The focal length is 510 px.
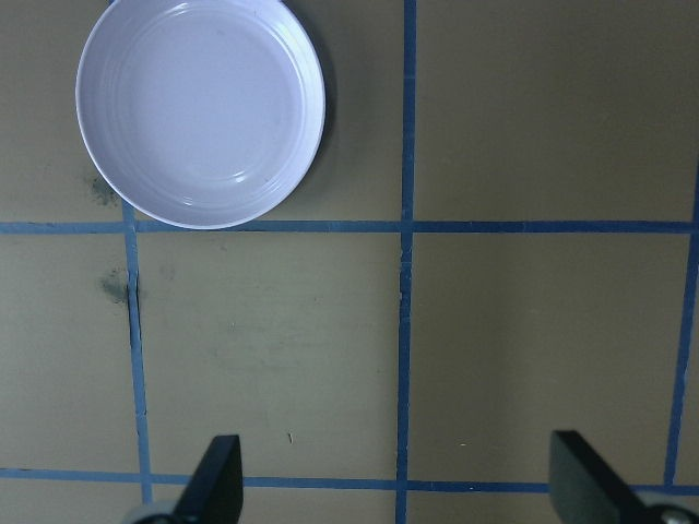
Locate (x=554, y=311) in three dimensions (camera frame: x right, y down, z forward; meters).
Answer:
(0.170, 0.045, 0.433)

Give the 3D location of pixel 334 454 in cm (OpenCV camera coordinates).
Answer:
(-1.9, 17.9, 46.2)

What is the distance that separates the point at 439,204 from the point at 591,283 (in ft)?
0.48

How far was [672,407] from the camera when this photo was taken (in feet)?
1.45

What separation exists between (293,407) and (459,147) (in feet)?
0.89

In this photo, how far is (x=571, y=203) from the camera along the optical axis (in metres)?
0.42

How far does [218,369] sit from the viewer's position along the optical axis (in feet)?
1.49

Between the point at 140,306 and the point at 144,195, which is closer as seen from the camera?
the point at 144,195

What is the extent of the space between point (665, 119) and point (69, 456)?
60.5 centimetres

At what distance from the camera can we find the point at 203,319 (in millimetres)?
449

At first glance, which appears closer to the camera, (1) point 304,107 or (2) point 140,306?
(1) point 304,107

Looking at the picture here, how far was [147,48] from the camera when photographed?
1.343ft

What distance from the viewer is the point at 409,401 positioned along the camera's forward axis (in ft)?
1.48

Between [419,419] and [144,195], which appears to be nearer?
[144,195]

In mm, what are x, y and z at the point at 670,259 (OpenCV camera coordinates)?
(263, 0, 421)

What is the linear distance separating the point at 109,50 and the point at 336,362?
318 mm

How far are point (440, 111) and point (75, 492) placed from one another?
48.8 cm

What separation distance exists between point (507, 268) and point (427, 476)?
0.20m

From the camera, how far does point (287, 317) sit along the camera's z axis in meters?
0.45

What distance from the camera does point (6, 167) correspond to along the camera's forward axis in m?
0.44

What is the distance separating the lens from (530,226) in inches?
16.64
